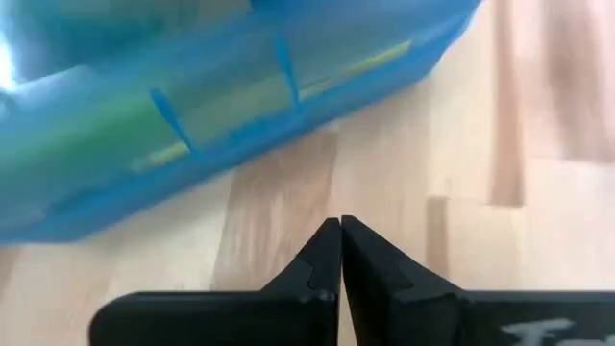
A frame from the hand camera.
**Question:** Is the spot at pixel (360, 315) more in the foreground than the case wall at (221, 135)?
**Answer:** yes

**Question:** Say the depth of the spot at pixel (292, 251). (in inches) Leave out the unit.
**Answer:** 5.2

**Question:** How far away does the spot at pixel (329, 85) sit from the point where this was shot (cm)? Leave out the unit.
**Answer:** 11.1

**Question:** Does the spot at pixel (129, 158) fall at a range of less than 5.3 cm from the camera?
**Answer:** no

